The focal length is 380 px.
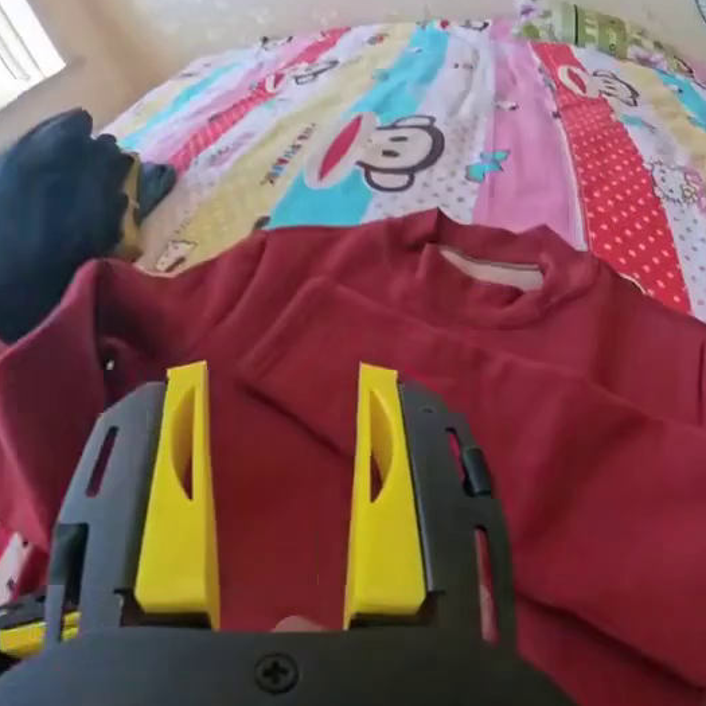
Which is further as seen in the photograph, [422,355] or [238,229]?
[238,229]

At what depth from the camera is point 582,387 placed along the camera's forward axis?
0.768 feet

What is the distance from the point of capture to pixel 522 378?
0.254 metres

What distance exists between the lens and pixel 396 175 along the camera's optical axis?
45.3 cm

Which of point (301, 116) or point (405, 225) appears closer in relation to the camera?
point (405, 225)

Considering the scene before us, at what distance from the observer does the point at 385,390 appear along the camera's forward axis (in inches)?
4.22

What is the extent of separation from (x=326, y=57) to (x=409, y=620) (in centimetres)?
120.7

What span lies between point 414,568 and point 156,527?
51 mm

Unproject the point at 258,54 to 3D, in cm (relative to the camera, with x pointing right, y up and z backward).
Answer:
(-27.9, 107.6, -109.3)

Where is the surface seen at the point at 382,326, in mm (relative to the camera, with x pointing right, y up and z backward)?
(23, 21, -293)

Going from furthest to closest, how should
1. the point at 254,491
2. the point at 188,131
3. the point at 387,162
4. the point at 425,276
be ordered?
1. the point at 188,131
2. the point at 387,162
3. the point at 425,276
4. the point at 254,491

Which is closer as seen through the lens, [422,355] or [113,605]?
[113,605]

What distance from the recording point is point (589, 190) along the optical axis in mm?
394

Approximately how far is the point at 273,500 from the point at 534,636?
0.600 ft

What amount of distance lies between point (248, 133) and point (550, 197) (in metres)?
0.503

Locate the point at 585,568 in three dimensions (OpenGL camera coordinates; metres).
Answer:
(0.141, -0.118, -0.178)

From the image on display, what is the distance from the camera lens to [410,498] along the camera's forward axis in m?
0.078

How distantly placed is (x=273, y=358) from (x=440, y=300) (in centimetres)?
14.9

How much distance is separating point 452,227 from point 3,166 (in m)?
0.547

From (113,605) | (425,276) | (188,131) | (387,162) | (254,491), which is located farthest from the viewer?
(188,131)

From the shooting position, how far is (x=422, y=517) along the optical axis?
0.074 m

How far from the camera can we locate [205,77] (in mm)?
1055

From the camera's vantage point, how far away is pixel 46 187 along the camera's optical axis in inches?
13.21
